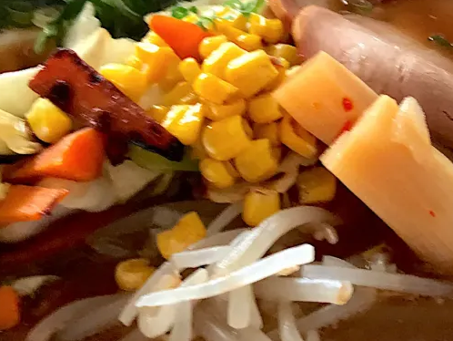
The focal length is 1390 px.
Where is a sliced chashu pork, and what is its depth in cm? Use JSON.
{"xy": [443, 94], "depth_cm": 36.9}
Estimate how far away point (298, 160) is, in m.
0.354
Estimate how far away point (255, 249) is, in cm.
34.2
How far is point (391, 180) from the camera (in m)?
0.330
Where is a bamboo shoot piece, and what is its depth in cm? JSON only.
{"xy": [416, 187], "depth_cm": 33.2}
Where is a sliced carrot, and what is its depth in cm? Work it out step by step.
Location: (64, 160)
Edge pixels: (5, 178), (105, 148)
Size in the image = sqrt((105 - 5)^2 + (178 - 148)^2) = 104 px
Real size: about 2.5 cm
Distance from the camera = focal length * real size / size in the image = 1390 * 2.5 / 104 = 33.4 cm
